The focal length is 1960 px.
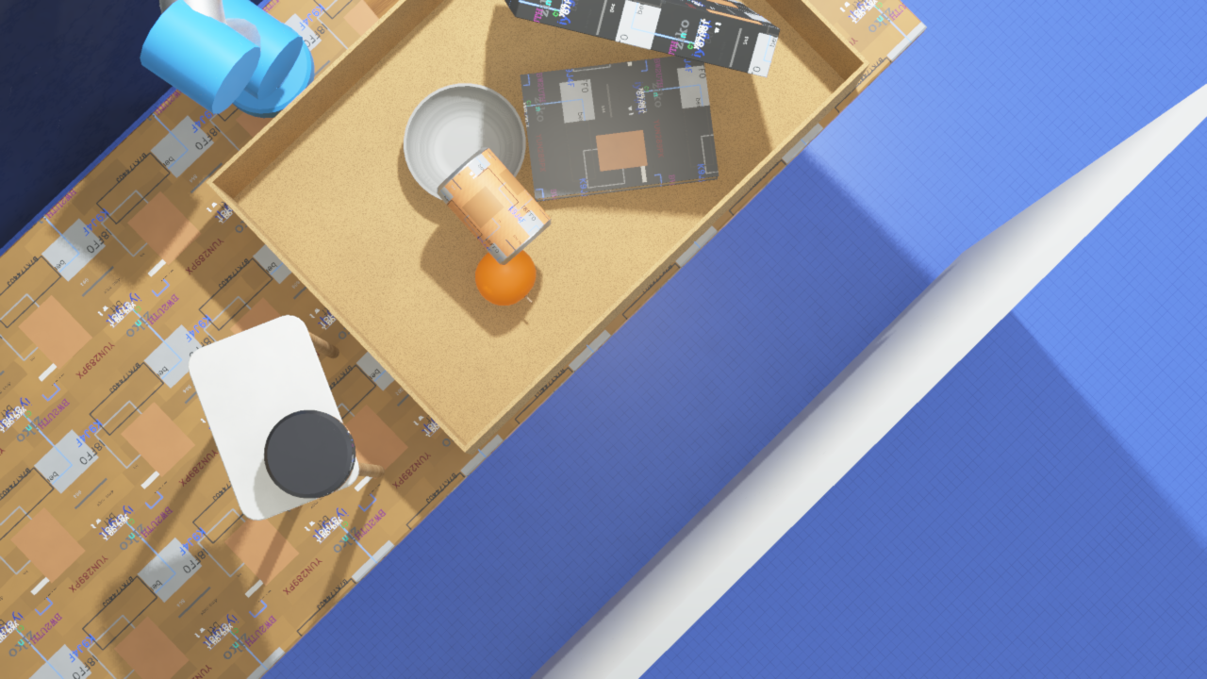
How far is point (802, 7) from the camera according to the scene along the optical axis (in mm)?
2119

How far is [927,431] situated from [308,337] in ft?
4.23

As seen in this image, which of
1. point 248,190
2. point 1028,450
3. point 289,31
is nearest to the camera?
point 289,31

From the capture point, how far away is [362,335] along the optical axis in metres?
2.17

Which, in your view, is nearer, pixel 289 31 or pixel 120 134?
pixel 289 31

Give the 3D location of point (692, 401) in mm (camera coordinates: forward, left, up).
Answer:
(2940, -134, -93)

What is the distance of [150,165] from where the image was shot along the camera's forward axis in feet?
7.25

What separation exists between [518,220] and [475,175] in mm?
65

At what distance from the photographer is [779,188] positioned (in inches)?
116.79

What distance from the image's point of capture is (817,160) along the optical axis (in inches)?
116.92

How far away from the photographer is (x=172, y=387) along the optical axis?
2.19 m

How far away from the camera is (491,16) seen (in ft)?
7.29

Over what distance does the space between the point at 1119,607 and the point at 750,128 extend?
1.13m

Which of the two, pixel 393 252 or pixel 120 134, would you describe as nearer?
pixel 393 252

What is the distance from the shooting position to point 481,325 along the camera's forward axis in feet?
7.19

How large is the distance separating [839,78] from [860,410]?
0.49 metres

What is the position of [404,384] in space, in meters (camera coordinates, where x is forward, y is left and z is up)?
(2.070, 0.211, -0.047)
